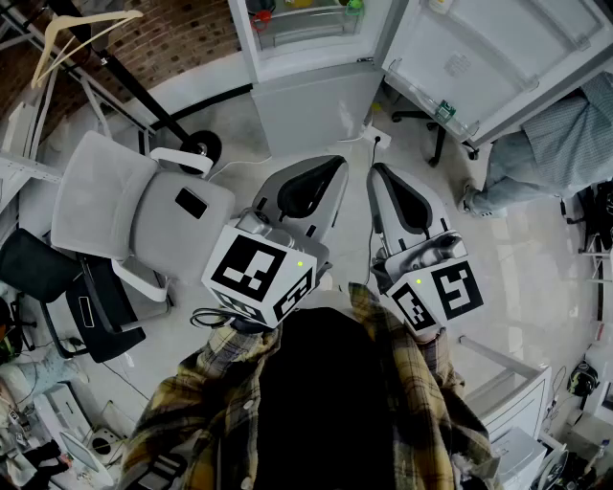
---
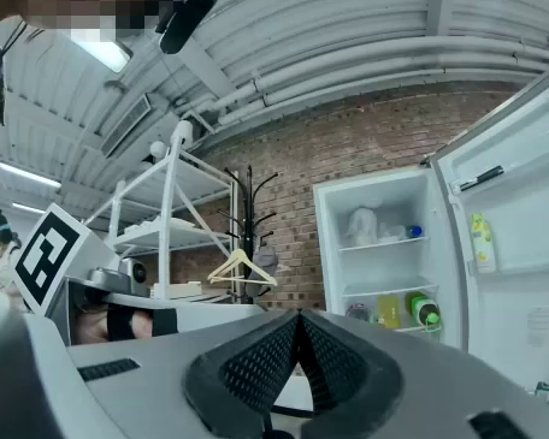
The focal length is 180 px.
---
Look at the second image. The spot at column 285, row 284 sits 1.26m from the camera.
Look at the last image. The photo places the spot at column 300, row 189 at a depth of 1.35m.
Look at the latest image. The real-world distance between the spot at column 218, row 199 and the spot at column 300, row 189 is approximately 0.81m.
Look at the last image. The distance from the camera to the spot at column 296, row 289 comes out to 1.22m.
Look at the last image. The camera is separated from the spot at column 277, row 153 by 1.53m.
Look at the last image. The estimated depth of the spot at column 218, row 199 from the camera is 1.71m.
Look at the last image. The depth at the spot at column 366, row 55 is 0.92m.
